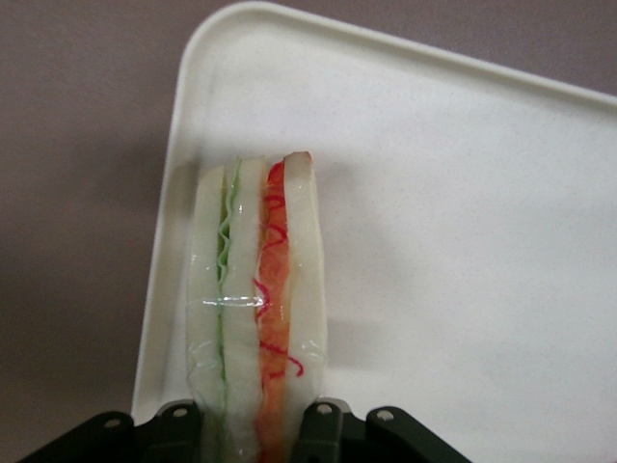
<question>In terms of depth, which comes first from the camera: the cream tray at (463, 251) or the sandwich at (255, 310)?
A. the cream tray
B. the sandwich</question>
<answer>B</answer>
